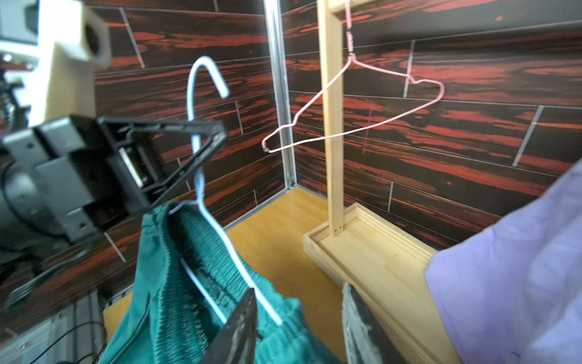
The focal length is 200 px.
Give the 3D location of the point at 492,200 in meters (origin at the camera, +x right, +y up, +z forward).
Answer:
(0.444, -0.042, 0.458)

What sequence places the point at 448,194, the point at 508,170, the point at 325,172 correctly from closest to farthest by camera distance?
the point at 508,170
the point at 448,194
the point at 325,172

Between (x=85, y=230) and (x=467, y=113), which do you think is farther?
(x=467, y=113)

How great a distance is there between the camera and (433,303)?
458 millimetres

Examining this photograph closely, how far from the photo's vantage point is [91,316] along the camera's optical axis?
1.674ft

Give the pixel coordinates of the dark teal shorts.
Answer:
(175, 283)

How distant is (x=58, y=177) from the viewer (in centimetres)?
13.3

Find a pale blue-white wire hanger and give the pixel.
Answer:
(202, 176)

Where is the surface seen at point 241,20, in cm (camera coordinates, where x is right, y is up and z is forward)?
(-16.8, 46.5, 63.3)

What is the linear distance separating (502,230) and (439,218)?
144 millimetres

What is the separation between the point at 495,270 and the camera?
0.405 meters

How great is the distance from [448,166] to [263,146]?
2.011ft

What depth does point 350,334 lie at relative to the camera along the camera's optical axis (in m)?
0.073

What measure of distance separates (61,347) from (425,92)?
3.220ft

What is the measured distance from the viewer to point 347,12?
0.357m

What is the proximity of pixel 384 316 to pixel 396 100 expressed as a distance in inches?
18.27

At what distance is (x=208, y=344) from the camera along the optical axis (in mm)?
231

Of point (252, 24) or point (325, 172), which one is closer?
point (252, 24)

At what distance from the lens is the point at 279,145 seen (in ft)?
2.937
